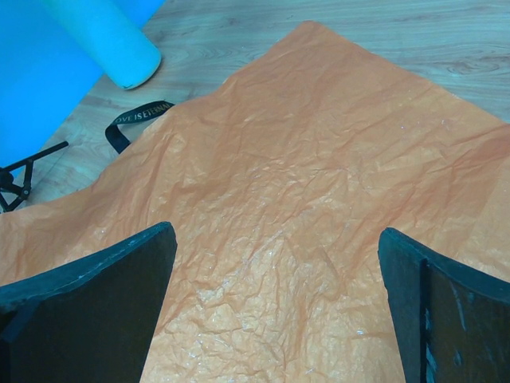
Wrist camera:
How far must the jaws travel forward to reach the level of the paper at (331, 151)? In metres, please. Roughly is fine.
Roughly 0.18 m

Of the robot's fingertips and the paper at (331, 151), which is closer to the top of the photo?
The paper at (331, 151)

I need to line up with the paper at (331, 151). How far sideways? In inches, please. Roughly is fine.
Right: 2 in

